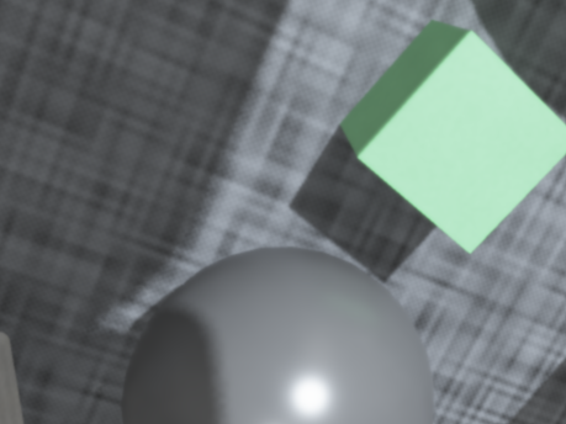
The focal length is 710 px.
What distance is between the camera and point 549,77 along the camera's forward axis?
4.29 inches

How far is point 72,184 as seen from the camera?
0.368 feet

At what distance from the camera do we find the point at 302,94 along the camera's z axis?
109 millimetres

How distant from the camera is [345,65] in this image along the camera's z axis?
0.107 meters

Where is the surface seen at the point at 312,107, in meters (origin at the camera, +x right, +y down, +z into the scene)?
(0.005, -0.016, 0.109)

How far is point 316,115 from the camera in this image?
110 millimetres

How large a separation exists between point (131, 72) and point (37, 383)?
5.5 centimetres

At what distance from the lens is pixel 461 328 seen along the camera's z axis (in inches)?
4.83

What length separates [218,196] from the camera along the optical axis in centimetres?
11.3

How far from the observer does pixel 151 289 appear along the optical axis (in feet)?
0.387

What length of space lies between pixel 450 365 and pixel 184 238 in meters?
0.052

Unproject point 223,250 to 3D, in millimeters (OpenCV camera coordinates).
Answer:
(-9, 6, 116)

